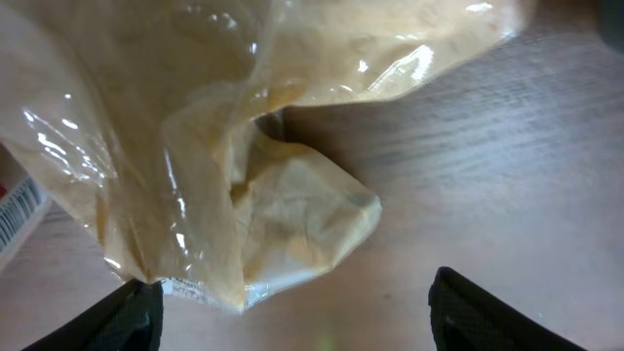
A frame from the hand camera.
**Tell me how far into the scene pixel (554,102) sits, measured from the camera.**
about 13.2 centimetres

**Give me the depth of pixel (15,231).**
about 11.5 centimetres

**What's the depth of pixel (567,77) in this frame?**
about 12.5 centimetres

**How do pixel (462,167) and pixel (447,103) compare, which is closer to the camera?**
pixel (447,103)

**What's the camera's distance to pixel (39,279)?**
about 16.9 centimetres

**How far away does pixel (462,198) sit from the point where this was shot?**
about 16.3 centimetres

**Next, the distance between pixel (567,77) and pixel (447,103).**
about 4.9 centimetres

